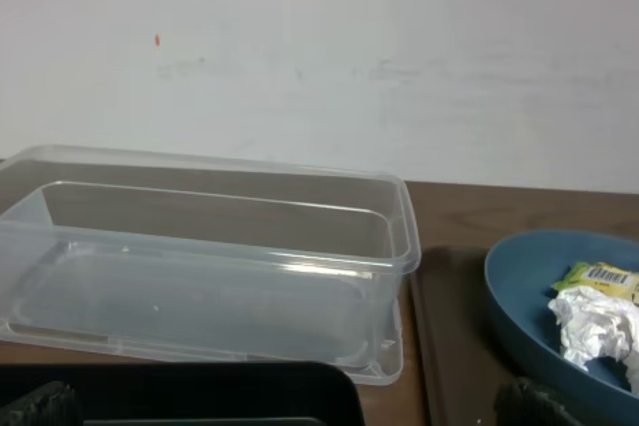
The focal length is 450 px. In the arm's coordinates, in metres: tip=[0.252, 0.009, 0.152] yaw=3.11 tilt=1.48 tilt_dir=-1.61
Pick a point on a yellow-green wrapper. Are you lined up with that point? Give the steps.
Yellow-green wrapper: pixel (628, 286)
Going straight down, the gripper lands: below the image
Error right in the image ≈ 0.267 m
Error up in the image ≈ 0.206 m
Image right, in the arm's axes = (cos(yaw), sin(yaw)) = (cos(3.11), sin(3.11)) = (-1.000, 0.032)
Image up, in the arm's axes = (-sin(yaw), cos(yaw)) = (-0.032, -1.000)
Move = error right · image right + error up · image up = 0.267 · (-1.000, 0.032) + 0.206 · (-0.032, -1.000) = (-0.274, -0.197) m
New position = tip + move = (0.252, 0.009) + (-0.274, -0.197) = (-0.022, -0.188) m
Distance to move = √((-0.274)² + (-0.197)²) = 0.337 m
Lined up (within 0.02 m)? 0.337 ≥ 0.02, so no
